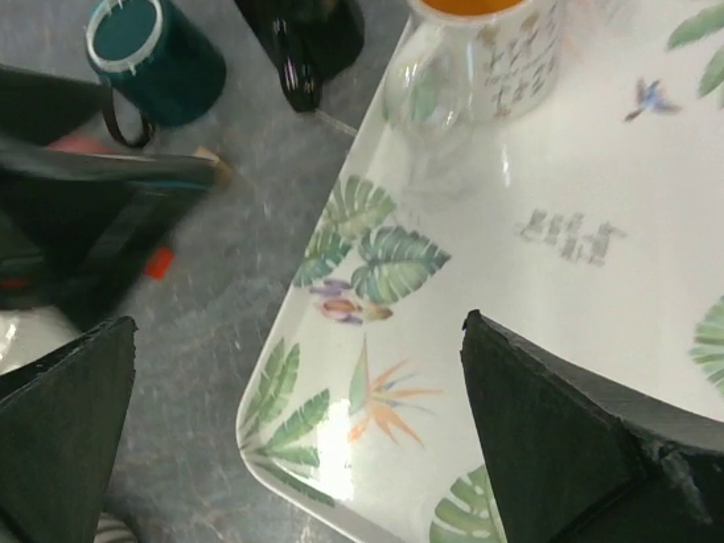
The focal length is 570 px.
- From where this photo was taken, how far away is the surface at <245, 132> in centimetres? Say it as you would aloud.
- Forty-seven centimetres
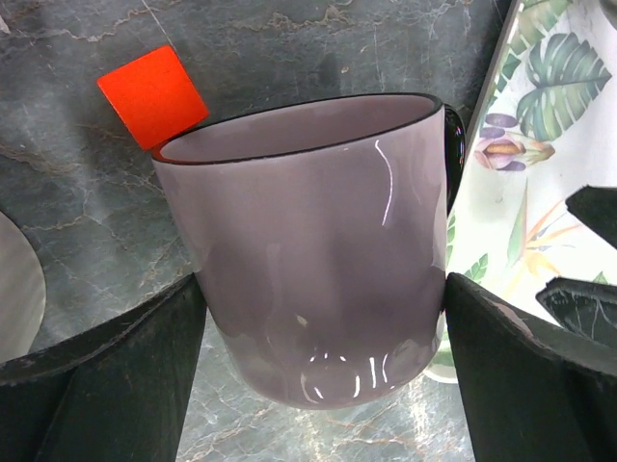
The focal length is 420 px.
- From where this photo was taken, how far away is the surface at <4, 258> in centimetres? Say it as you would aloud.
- Thirteen centimetres
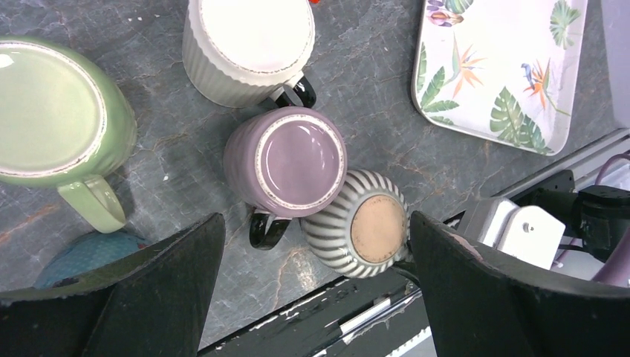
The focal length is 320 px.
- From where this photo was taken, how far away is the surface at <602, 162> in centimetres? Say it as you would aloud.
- Fifty-seven centimetres
